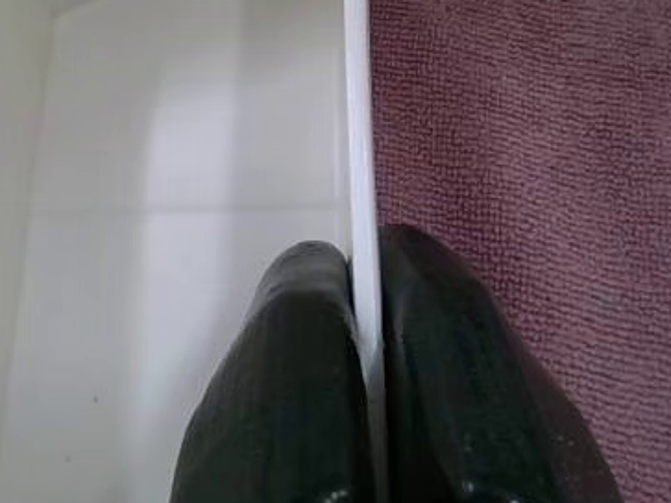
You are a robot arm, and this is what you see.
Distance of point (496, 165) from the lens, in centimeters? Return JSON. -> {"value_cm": 12}
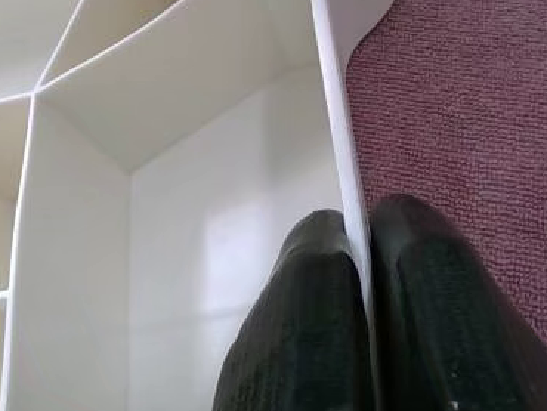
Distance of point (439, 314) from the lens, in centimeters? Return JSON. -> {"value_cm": 6}
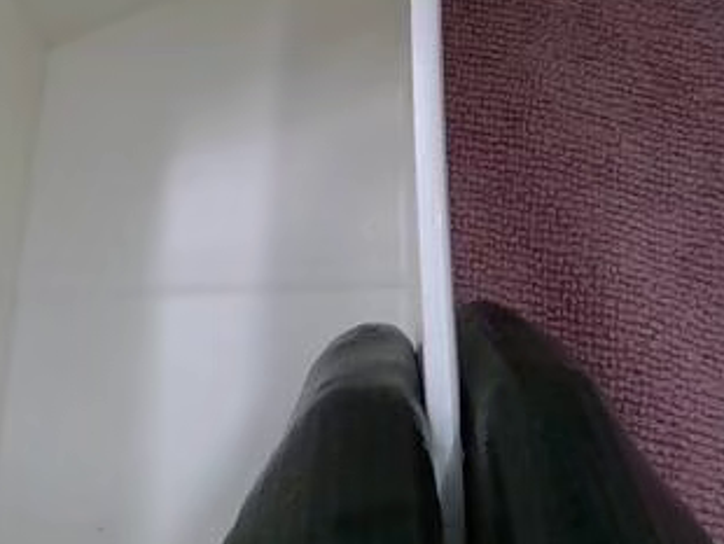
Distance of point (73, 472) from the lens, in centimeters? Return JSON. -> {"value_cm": 12}
